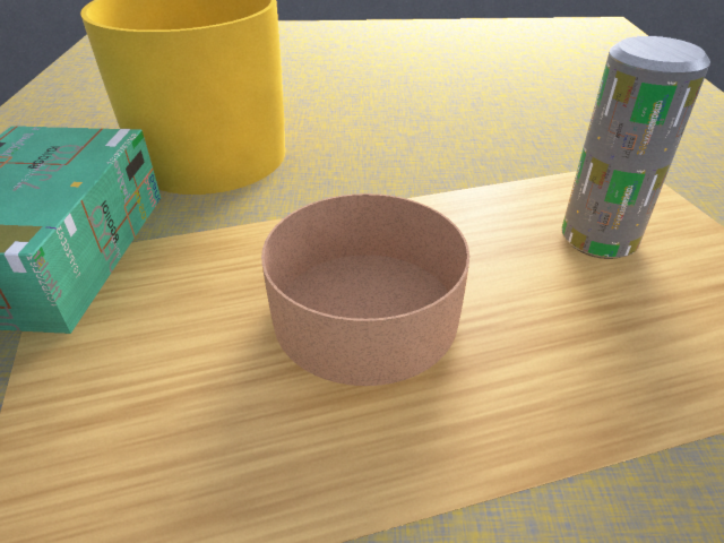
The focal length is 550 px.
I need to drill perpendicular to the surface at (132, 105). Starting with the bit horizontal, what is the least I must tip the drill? about 2 deg
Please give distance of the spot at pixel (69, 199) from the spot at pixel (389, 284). about 20cm
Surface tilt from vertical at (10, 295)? about 0 deg
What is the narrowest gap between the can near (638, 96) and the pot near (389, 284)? about 10cm
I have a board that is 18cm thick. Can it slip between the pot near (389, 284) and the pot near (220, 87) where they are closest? no
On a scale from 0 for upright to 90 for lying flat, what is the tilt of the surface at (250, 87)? about 2 deg
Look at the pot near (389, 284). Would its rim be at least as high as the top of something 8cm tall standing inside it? no
